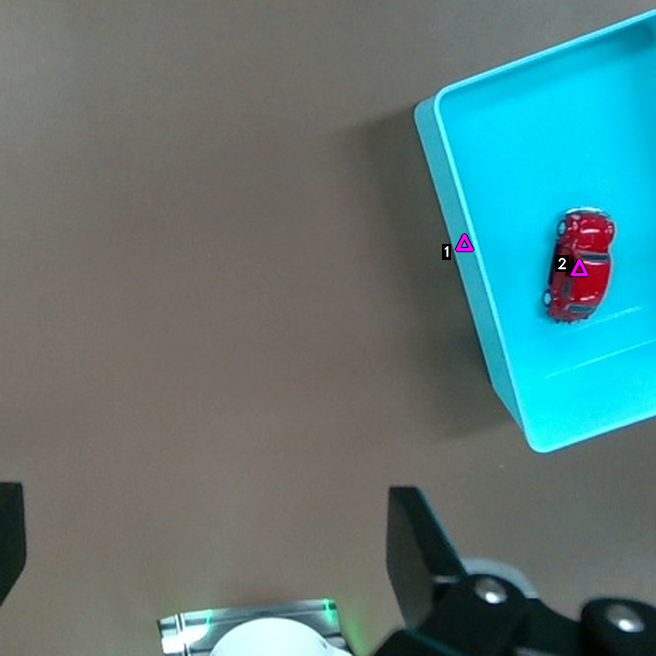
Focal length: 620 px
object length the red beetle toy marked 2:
10 centimetres
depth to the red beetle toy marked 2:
53 centimetres
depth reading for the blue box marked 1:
51 centimetres
